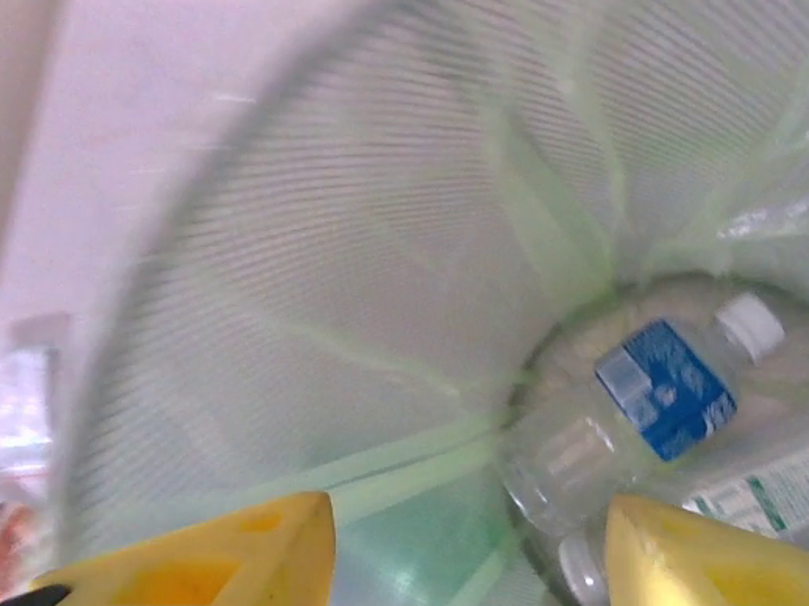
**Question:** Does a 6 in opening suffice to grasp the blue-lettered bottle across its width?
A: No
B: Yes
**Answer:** B: Yes

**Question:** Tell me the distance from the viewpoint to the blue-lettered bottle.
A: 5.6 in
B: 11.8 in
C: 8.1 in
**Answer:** B: 11.8 in

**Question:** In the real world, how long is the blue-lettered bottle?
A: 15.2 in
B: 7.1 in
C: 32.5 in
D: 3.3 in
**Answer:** B: 7.1 in

